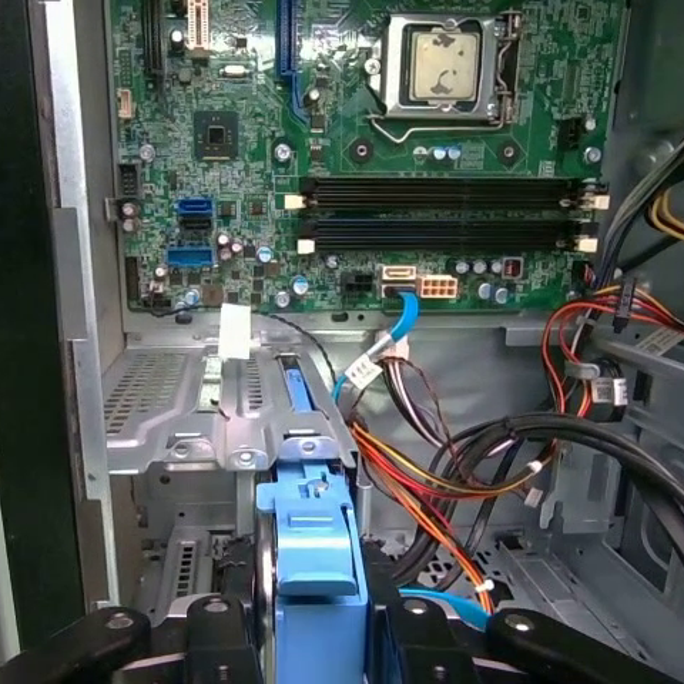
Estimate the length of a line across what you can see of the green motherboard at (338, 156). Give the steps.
Actual size ≈ 24.0 cm
Endpoints: (118, 156), (600, 156)
Apparent size = 600 − 118 = 482 px
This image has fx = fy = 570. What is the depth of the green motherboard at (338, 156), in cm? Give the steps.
Depth = focal length × actual size ÷ apparent size = 570 × 24.0 ÷ 482 = 28.4 cm
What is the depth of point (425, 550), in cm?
27.2
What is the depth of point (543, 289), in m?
0.300
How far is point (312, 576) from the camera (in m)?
0.122
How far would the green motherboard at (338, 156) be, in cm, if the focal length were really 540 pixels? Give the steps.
Depth = focal length × actual size ÷ apparent size = 540 × 24.0 ÷ 482 = 26.9 cm
